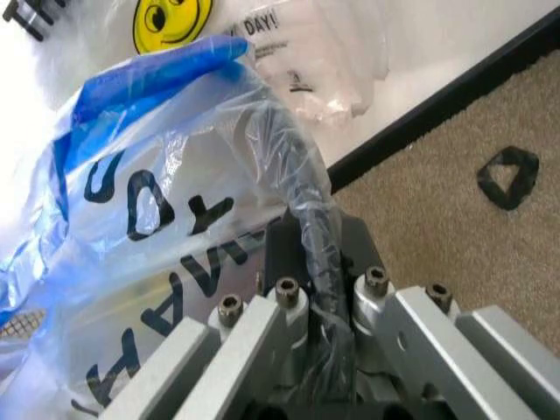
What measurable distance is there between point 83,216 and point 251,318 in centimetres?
8.5

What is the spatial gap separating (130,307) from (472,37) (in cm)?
46.1

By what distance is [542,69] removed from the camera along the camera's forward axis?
38.8 centimetres

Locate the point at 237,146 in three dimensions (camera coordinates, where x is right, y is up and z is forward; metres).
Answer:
(-0.015, 0.019, 0.108)

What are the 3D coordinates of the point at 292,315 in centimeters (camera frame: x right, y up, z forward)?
(0.4, -2.3, 8.4)

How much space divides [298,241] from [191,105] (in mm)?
54

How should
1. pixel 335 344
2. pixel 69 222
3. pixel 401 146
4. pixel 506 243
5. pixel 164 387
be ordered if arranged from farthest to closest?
pixel 401 146
pixel 506 243
pixel 69 222
pixel 335 344
pixel 164 387

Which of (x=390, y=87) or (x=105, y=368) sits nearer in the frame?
(x=105, y=368)

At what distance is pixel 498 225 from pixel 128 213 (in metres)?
0.435

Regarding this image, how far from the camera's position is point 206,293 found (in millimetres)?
128

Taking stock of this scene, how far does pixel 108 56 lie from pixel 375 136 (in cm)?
39.1

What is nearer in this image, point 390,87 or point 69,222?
point 69,222

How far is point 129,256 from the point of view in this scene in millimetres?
121

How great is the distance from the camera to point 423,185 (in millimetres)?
452

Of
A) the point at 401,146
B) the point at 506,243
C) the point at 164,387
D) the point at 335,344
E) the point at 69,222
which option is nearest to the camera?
the point at 164,387

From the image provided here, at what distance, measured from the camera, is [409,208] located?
456mm

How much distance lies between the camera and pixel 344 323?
0.293 ft

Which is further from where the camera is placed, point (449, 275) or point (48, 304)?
point (449, 275)

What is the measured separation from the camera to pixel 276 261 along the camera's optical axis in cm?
9.8

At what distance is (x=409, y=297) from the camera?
0.077 metres

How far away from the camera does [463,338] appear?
6.6cm

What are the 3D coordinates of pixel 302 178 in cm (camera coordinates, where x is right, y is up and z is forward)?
(0.9, 0.9, 10.3)

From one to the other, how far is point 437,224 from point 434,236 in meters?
0.015
